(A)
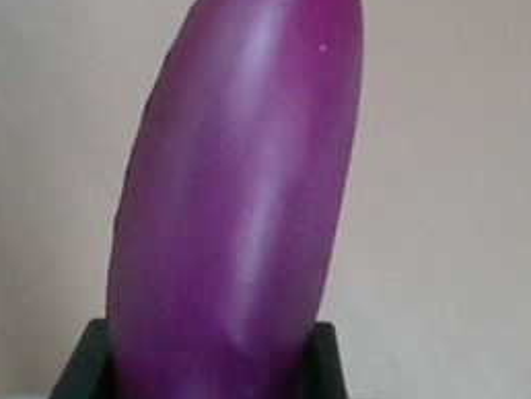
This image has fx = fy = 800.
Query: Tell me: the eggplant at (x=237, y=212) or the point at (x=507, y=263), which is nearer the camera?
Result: Looks like the eggplant at (x=237, y=212).
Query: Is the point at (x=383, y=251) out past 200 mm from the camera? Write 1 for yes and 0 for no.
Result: 1
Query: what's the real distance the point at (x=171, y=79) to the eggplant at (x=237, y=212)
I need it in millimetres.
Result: It comes to 26 mm.
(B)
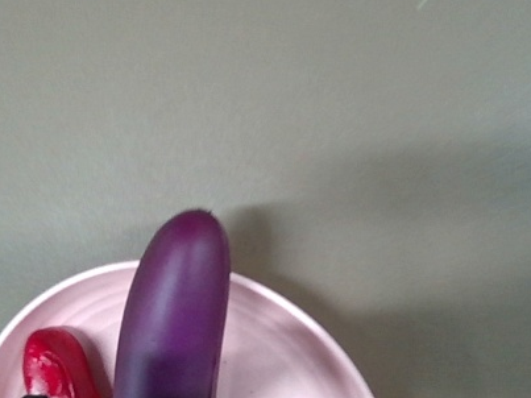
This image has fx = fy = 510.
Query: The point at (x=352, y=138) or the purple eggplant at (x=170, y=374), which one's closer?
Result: The closer one is the purple eggplant at (x=170, y=374).
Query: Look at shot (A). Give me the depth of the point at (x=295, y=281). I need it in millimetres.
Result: Maybe 133 mm.
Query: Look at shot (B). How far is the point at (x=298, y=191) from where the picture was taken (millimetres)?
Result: That's 232 mm.
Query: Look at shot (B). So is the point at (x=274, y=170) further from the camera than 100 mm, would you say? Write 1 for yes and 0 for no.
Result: 1
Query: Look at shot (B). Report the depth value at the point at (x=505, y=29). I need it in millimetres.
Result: The camera is 223 mm from the point at (x=505, y=29).
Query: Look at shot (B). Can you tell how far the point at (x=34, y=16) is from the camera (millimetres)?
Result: 248 mm from the camera.
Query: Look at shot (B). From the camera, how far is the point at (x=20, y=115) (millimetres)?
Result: Somewhere near 248 mm.
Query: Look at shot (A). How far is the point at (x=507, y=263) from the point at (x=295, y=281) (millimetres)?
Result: Looks like 268 mm.
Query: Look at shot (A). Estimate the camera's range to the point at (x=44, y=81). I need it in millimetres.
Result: About 337 mm.
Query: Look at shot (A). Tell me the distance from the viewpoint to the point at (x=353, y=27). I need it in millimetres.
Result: Estimated at 136 mm.
